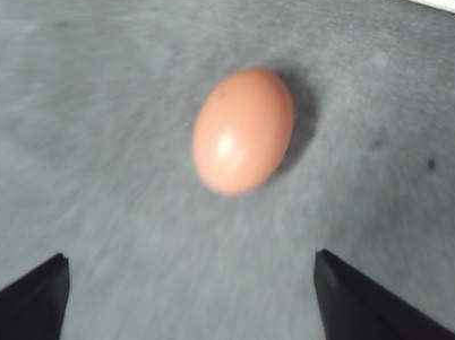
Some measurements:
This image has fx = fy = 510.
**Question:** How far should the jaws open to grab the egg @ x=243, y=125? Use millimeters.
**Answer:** 42 mm.

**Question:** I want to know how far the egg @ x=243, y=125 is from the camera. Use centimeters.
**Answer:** 21.9 cm.

